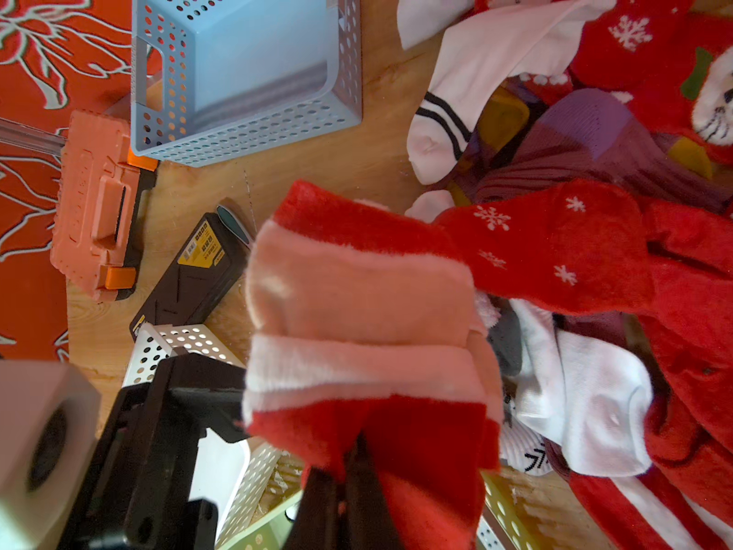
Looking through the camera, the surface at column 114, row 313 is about 52.8 cm away.
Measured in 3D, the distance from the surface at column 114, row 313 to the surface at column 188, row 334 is 27.6 cm.
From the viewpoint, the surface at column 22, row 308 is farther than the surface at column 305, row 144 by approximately 22.1 cm.
